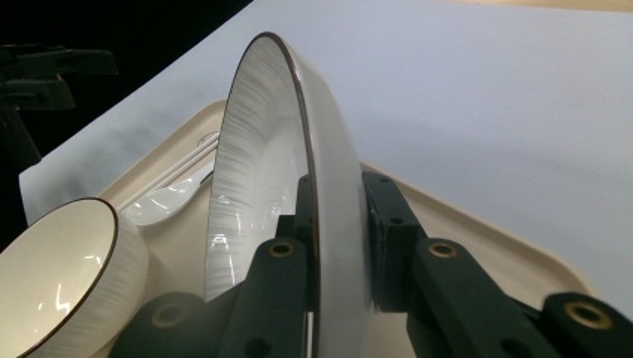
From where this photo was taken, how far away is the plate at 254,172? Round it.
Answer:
Depth: 20 centimetres.
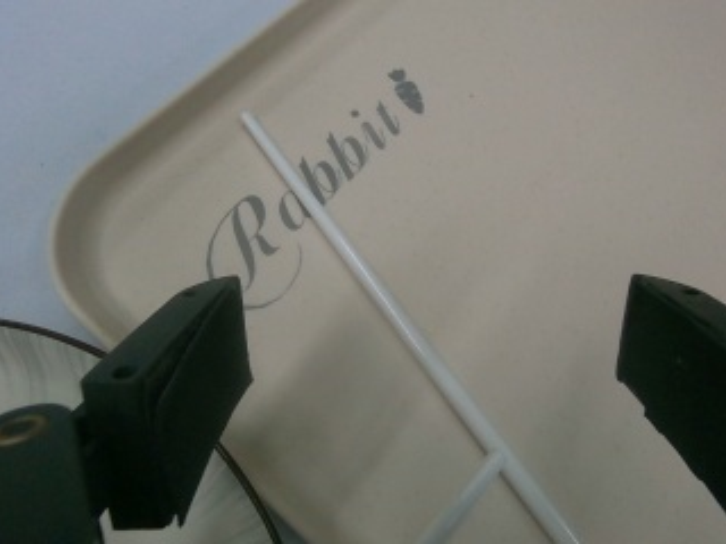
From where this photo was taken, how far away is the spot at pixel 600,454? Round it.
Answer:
Depth: 14 centimetres.
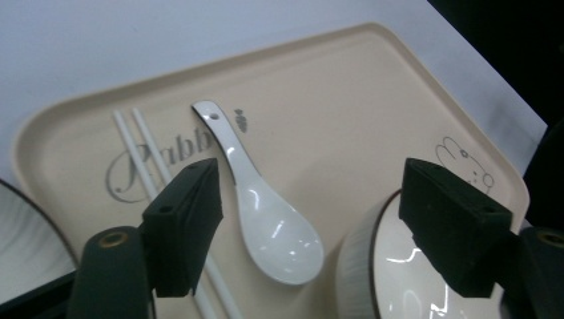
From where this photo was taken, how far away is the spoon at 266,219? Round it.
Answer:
Depth: 17 centimetres.
